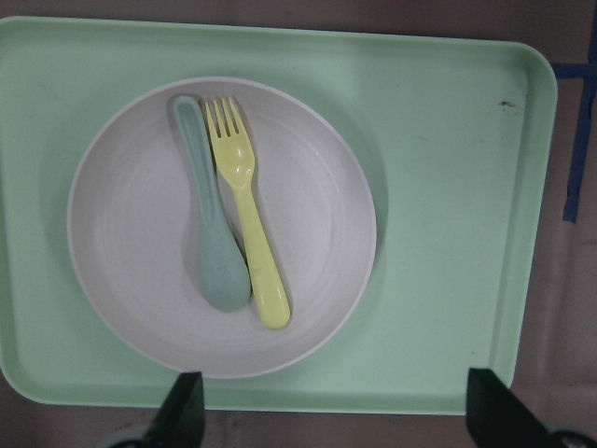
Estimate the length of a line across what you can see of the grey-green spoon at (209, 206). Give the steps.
Real size ≈ 15.0 cm
Edges: (187, 95), (230, 310)
Size in pixels = √((230 - 187)² + (310 - 95)²) = 219 px
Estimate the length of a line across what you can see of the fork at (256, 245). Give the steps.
Real size ≈ 16.0 cm
Edges: (220, 100), (277, 327)
Size in pixels = √((277 - 220)² + (327 - 100)²) = 234 px
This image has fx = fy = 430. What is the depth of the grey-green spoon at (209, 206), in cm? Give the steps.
Depth = focal length × real size / size in pixels = 430 × 15.0 / 219 = 29.5 cm
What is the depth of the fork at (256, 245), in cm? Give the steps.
Depth = focal length × real size / size in pixels = 430 × 16.0 / 234 = 29.4 cm
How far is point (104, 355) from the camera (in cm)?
32.1
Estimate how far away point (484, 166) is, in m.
0.300
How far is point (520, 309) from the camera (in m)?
0.314
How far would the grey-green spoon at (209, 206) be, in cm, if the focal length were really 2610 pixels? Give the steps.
Depth = focal length × real size / size in pixels = 2610 × 15.0 / 219 = 178.8 cm
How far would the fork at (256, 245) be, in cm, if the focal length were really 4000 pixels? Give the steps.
Depth = focal length × real size / size in pixels = 4000 × 16.0 / 234 = 273.5 cm
